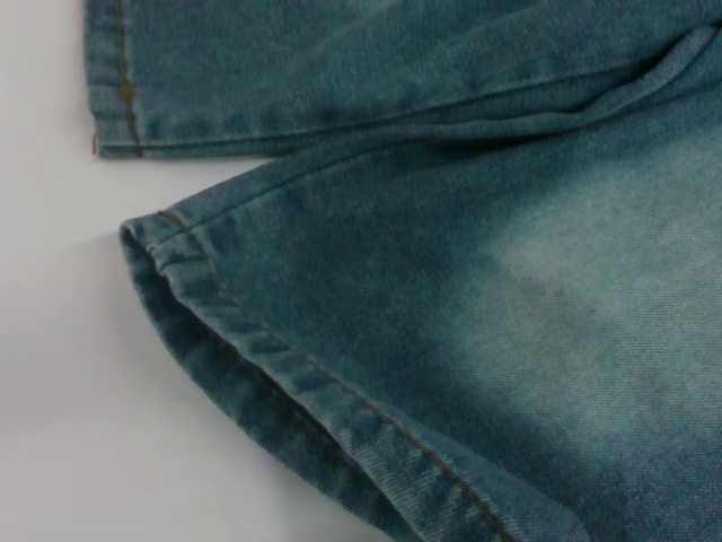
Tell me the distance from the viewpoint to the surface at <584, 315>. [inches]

9.5 inches

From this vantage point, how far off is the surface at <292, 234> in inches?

9.9 inches

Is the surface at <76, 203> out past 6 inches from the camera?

yep

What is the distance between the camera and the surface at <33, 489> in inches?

9.2 inches

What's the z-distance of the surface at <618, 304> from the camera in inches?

9.6 inches

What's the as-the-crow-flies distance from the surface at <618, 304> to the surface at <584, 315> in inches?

0.5 inches

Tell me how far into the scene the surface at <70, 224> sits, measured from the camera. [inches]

10.0 inches

